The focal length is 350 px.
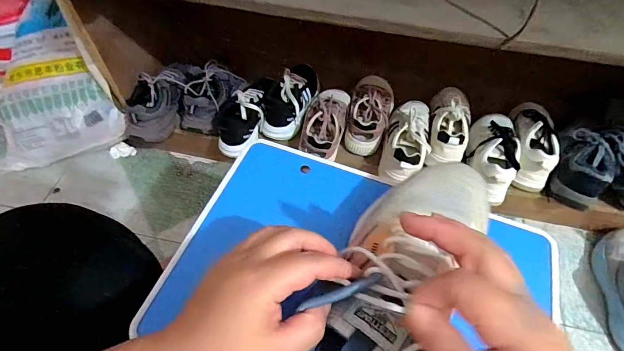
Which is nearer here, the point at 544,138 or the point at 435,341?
the point at 435,341

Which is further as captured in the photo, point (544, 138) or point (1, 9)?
point (1, 9)

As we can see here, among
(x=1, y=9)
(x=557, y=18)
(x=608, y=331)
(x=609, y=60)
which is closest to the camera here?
(x=609, y=60)

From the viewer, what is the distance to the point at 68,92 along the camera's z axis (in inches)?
31.42

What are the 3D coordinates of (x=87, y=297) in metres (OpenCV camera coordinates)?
(-0.243, 0.132, 0.376)

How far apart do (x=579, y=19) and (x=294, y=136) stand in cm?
56.6

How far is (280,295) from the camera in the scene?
204 mm

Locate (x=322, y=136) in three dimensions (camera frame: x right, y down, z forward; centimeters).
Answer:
(2.3, -8.7, 78.3)

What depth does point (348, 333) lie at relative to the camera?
22.5 centimetres

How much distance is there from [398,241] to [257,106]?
59.3 centimetres

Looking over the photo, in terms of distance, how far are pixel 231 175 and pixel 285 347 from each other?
0.734 feet

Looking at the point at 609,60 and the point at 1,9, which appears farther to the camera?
the point at 1,9

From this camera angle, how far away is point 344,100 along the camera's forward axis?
85.9 cm

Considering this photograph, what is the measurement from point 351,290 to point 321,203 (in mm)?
166

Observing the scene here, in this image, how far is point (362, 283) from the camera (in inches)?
8.57

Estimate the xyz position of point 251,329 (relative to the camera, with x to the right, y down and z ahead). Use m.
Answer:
(-0.034, 0.086, 0.194)

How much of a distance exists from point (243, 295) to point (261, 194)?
183 mm

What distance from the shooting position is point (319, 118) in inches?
30.89

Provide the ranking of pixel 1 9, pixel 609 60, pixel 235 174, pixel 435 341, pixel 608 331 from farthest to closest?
pixel 1 9 → pixel 608 331 → pixel 609 60 → pixel 235 174 → pixel 435 341

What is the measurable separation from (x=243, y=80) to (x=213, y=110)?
13.1cm

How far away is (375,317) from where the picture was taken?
231mm

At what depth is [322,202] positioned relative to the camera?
0.38 meters

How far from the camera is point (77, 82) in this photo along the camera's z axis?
0.80m
